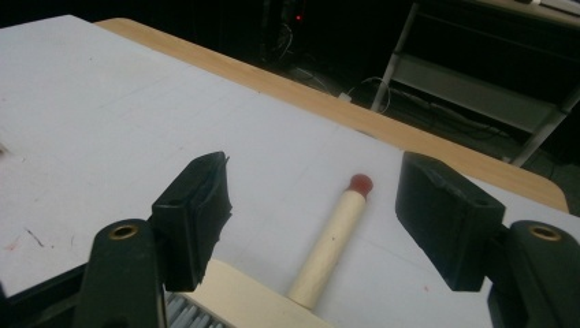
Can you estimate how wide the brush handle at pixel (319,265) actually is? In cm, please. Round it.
2 centimeters.
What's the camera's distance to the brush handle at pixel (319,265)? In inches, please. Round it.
8 inches.
